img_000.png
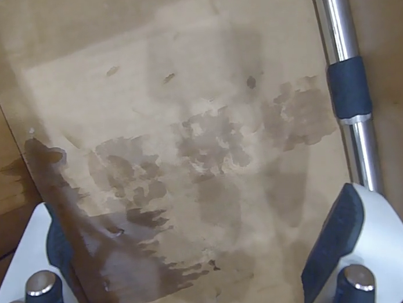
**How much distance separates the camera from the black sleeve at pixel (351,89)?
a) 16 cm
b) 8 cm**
a

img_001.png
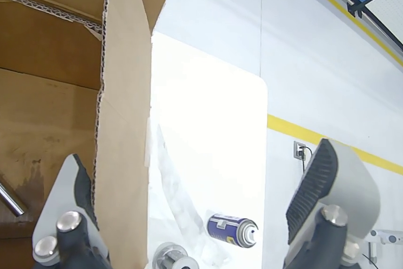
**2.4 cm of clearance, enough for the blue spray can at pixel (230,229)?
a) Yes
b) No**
b

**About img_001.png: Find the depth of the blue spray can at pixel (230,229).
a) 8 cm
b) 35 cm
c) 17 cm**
b

